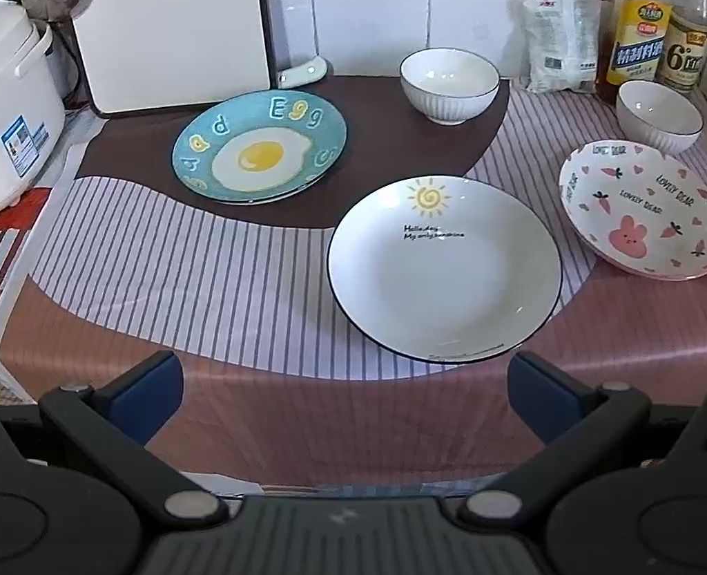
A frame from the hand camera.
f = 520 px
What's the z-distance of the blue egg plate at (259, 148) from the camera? 56 centimetres
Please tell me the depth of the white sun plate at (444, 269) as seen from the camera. 45 centimetres
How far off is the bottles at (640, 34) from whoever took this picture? 52 centimetres
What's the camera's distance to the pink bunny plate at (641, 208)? 49 centimetres
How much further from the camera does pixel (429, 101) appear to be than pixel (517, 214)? 8 centimetres
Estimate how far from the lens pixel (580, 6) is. 55 centimetres
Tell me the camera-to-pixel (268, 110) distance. 59 centimetres
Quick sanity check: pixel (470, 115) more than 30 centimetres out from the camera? yes
